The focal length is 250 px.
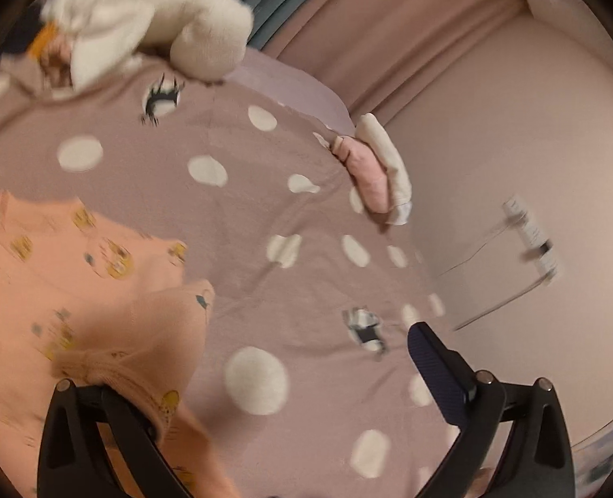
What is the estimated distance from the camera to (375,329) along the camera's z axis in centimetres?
35.7

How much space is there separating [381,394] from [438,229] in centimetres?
96.1

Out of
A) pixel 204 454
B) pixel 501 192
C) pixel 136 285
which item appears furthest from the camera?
pixel 501 192

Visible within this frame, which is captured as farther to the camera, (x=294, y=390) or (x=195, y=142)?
(x=195, y=142)

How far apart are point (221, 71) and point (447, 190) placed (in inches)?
42.14

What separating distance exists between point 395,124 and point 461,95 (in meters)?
0.454

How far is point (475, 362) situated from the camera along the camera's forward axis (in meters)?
0.793

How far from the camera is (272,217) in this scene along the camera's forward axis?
34.8cm

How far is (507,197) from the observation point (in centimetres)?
78.9

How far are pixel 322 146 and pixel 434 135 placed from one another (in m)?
0.926

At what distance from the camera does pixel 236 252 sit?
27.8 cm

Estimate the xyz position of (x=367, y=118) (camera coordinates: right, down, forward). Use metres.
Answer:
(0.146, -0.315, 0.521)

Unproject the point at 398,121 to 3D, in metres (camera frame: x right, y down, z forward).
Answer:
(0.547, -0.764, 1.257)

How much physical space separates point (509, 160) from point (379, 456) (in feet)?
3.926

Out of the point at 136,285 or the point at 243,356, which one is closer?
the point at 136,285

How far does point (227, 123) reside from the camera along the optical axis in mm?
364

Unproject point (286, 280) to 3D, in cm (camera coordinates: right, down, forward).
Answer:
(-2.5, 3.9, 30.3)

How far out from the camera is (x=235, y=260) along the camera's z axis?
270mm

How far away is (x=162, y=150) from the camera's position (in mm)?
279

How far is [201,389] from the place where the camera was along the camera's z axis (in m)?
0.171

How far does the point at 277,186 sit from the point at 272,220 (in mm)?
76

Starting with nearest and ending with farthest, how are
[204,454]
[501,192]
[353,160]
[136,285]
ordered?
[204,454], [136,285], [353,160], [501,192]

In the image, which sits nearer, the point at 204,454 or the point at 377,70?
the point at 204,454
